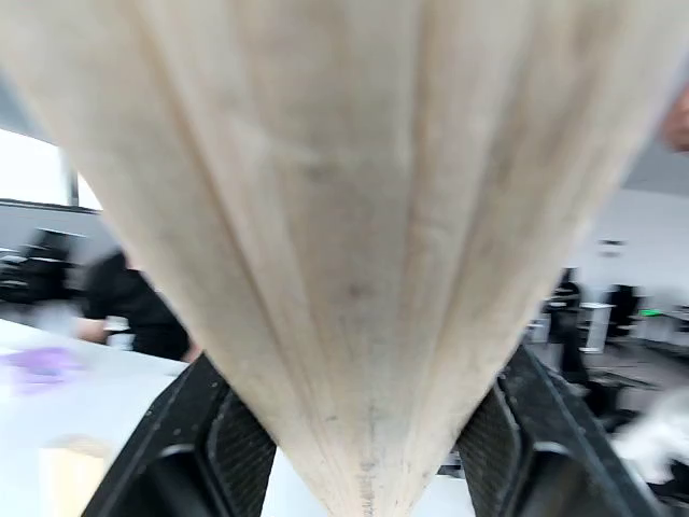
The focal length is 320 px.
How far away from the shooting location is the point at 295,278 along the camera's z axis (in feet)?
0.155

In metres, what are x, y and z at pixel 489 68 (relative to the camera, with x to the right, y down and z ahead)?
(0.015, -0.024, 0.037)

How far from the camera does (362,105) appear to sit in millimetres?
38

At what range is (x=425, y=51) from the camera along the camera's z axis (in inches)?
1.42

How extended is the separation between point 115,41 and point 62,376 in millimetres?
908

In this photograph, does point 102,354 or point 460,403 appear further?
point 102,354

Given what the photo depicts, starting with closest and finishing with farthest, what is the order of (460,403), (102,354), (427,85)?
1. (427,85)
2. (460,403)
3. (102,354)

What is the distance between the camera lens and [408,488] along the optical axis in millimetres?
77

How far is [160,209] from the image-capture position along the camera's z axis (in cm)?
4.3

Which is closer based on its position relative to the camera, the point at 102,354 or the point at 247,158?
the point at 247,158

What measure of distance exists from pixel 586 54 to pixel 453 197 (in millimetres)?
21

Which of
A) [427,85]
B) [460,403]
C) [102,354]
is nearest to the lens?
[427,85]

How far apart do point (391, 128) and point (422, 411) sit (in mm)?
49

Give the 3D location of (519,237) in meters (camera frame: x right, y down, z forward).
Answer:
(0.023, -0.006, 0.045)

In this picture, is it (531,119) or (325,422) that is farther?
(325,422)

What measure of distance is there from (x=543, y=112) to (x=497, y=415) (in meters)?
0.047

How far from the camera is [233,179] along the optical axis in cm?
4.1

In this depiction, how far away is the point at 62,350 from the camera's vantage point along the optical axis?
0.706 m

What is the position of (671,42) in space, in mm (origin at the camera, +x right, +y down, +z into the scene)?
(36, -27, 36)

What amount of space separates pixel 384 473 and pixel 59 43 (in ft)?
0.281

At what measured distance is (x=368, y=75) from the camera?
3.7cm

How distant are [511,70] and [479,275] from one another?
25mm

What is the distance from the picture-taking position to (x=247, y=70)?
36 millimetres
